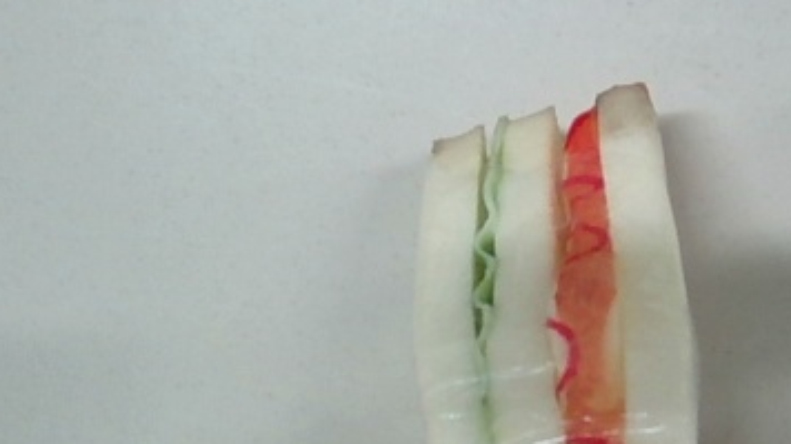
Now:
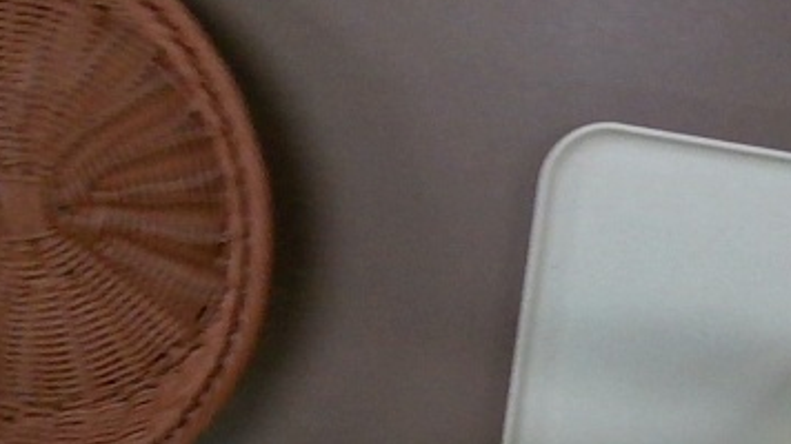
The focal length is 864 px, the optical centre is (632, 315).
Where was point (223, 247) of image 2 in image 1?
out of view
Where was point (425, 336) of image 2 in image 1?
out of view
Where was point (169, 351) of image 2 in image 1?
out of view
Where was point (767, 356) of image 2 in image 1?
[324, 252]
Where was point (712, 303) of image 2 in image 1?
[180, 175]
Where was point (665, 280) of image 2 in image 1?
[76, 156]
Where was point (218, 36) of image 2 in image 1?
out of view
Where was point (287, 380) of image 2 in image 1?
out of view
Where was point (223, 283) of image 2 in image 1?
out of view
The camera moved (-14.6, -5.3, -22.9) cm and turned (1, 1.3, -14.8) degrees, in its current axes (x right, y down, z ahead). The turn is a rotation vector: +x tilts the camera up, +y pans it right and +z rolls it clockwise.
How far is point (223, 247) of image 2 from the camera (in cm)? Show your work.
Same point in image 1: out of view, so can't triangulate
Depth by eye ≈ 44.1 cm
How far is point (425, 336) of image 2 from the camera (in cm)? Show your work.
Same point in image 1: out of view, so can't triangulate
Depth by eye ≈ 45.4 cm
